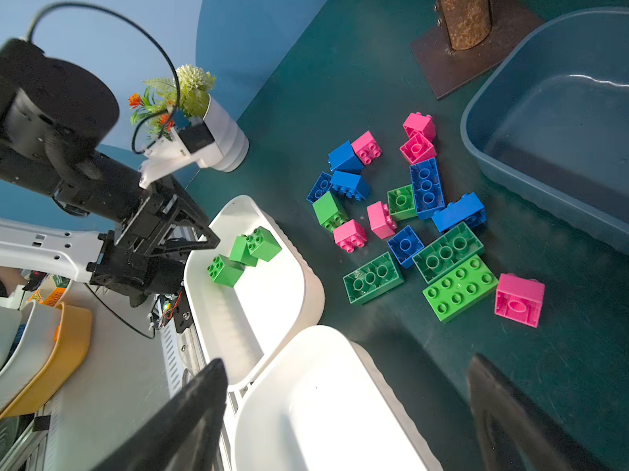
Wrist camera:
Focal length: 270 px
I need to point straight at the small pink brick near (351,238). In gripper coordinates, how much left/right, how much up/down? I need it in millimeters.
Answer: 16 right, 83 down
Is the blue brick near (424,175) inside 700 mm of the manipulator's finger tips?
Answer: Yes
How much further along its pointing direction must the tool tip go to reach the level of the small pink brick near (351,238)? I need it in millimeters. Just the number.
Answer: 225
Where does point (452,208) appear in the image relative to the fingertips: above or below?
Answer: Above
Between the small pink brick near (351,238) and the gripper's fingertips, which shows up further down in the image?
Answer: The gripper's fingertips
